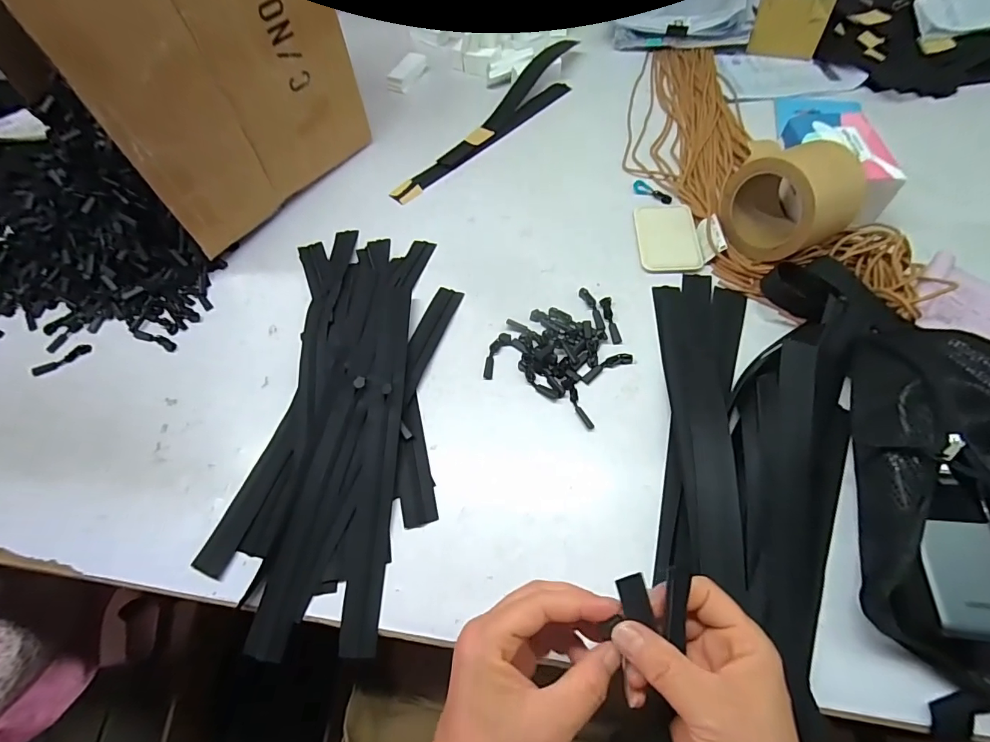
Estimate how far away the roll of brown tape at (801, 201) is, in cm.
47.1
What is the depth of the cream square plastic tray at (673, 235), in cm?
53.3
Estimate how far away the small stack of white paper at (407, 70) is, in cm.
73.6
